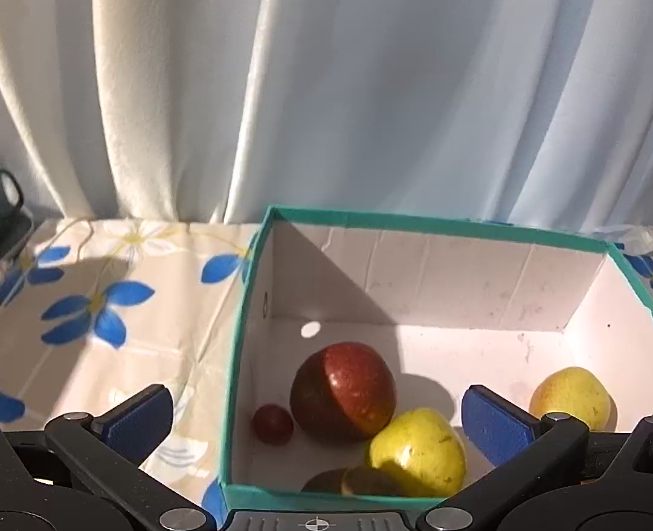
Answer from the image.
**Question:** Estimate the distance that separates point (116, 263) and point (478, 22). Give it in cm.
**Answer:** 42.8 centimeters

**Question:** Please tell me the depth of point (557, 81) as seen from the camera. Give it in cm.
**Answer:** 42.4 centimeters

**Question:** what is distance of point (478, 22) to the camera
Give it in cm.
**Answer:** 37.9 centimeters

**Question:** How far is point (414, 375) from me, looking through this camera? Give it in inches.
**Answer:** 13.4 inches

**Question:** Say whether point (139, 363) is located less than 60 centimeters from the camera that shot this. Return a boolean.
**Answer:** true

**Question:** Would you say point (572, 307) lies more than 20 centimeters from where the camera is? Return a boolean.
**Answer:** true

